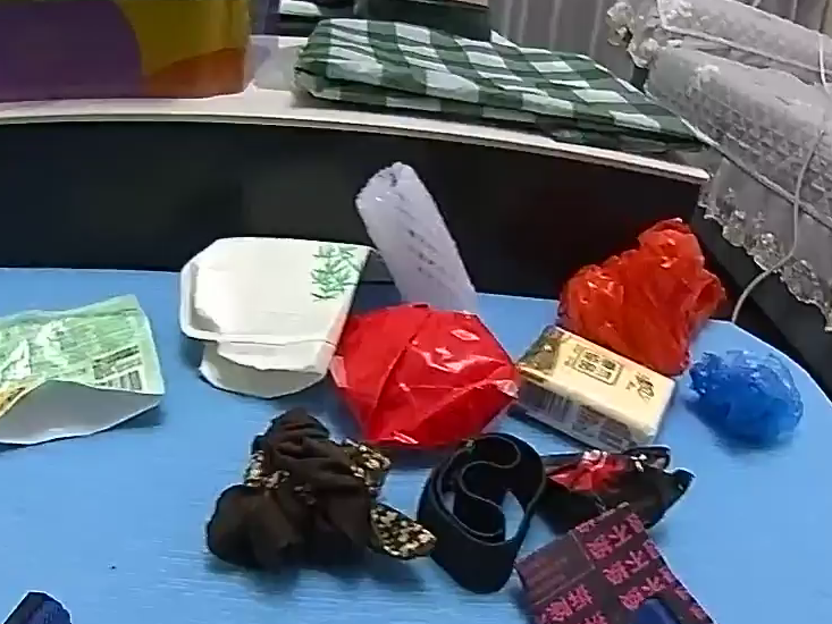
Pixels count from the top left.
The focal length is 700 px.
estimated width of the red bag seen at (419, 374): 3 in.
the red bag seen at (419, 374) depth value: 12 in.
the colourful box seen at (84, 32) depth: 14 in.
